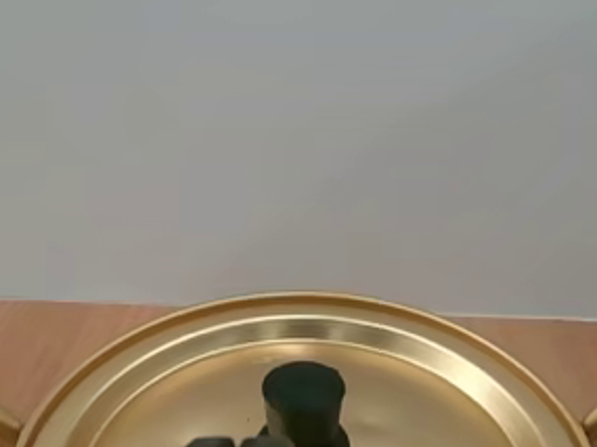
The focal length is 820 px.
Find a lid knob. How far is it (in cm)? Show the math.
Position in the image: (302, 391)
Endpoints: (267, 423), (338, 418)
Apparent size = √((338 - 267)² + (423 - 418)²) = 71 px
Actual size ≈ 1.8 cm
Distance from the camera = focal length · actual size / apparent size = 820 · 1.8 / 71 = 20.8 cm
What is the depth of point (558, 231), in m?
0.42
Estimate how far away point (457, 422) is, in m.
0.25
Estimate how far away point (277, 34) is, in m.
0.37
